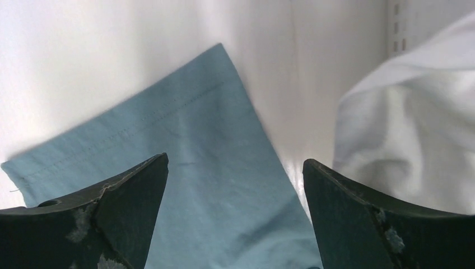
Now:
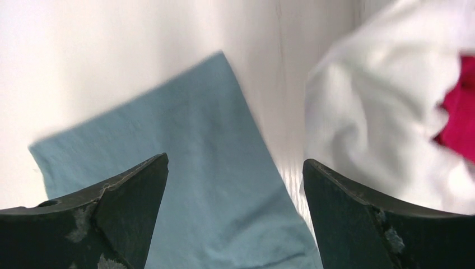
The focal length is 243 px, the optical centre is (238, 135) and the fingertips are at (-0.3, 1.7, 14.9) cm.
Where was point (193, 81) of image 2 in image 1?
[187, 80]
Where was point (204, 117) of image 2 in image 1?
[202, 123]
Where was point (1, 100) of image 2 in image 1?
out of view
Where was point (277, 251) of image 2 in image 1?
[289, 264]
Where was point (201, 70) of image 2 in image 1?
[197, 67]
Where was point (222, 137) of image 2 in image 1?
[224, 145]
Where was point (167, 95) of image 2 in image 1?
[157, 97]
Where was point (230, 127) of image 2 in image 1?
[233, 133]
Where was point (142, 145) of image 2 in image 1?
[133, 157]
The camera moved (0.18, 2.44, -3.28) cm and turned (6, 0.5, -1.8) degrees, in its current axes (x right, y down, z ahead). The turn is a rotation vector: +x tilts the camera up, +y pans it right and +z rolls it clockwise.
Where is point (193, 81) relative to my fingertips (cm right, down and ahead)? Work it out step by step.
Same point in image 1: (187, 80)
Lens distortion: small
Corrected for the turn = (187, 80) rotated by (-6, -0.5, 1.8) degrees = (187, 105)
Parallax in y = 105 − 81 = 24 px
Pixels from centre = 105 − 135 = -30 px
Depth = (focal length × move down − pixels from centre × move ahead) ÷ parallax = (243 × 2.44 − (-30) × (-3.28)) ÷ 24 = (592.92 − 98.4) ÷ 24 = 494.52 ÷ 24 = 20.6 cm
Right of the camera = (x − centre x) × depth ÷ focal length = (193 − 238) × 20.6 ÷ 243 = -3.8 cm
Down from the camera = (y − centre y) × depth ÷ focal length = (81 − 135) × 20.6 ÷ 243 = -4.6 cm
Offset = (right, down, depth) − fingertips = (-3.8, -4.6, 20.6) − (-0.3, 1.7, 14.9) = (-3.5, -6.3, 5.7) cm
Would the fingertips close on that exact spot? no
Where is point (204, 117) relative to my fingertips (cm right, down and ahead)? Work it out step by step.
Same point in image 1: (202, 123)
Lens distortion: small
Corrected for the turn = (202, 123) rotated by (-6, -0.5, 1.8) degrees = (200, 147)
Parallax in y = 147 − 117 = 30 px
Pixels from centre = 147 − 135 = 12 px
Depth = (focal length × move down − pixels from centre × move ahead) ÷ parallax = (243 × 2.44 − 12 × (-3.28)) ÷ 30 = (592.92 − (-39.36)) ÷ 30 = 632.28 ÷ 30 = 21.1 cm
Right of the camera = (x − centre x) × depth ÷ focal length = (204 − 238) × 21.1 ÷ 243 = -3.0 cm
Down from the camera = (y − centre y) × depth ÷ focal length = (117 − 135) × 21.1 ÷ 243 = -1.6 cm
Offset = (right, down, depth) − fingertips = (-3.0, -1.6, 21.1) − (-0.3, 1.7, 14.9) = (-2.7, -3.3, 6.2) cm
Would the fingertips close on that exact spot? no
